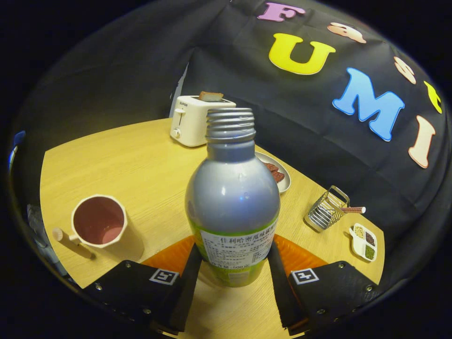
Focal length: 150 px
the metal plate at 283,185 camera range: 407 millimetres
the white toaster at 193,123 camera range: 409 millimetres
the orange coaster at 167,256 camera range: 93 millimetres
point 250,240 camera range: 80 millimetres
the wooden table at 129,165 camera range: 351 millimetres
